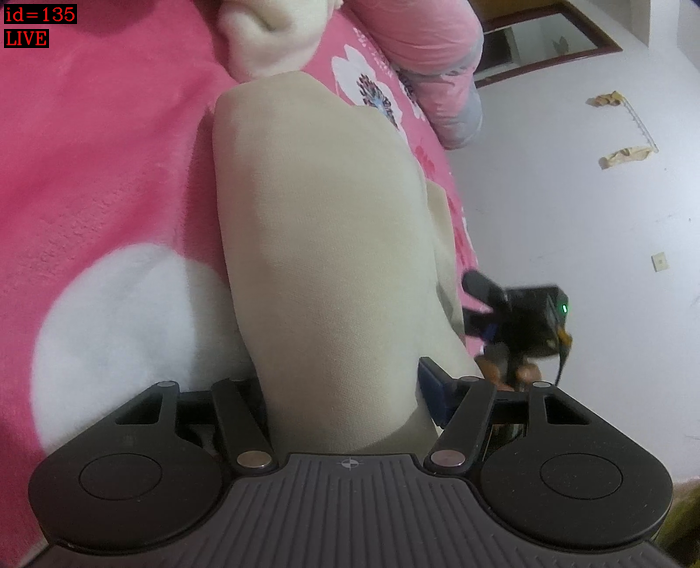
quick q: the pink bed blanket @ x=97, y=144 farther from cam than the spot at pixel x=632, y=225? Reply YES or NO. NO
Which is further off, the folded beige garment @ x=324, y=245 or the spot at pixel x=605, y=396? the spot at pixel x=605, y=396
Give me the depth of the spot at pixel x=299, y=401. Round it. approximately 4 in
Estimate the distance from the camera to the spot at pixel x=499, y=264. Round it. approximately 60 in
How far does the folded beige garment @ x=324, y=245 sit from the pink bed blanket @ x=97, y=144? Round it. approximately 4 in
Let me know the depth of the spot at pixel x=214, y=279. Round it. approximately 5 in
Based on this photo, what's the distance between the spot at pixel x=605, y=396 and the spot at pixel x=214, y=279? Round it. approximately 66 in
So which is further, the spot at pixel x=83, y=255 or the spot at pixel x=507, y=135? the spot at pixel x=507, y=135
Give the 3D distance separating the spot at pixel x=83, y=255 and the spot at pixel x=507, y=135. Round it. approximately 79 in
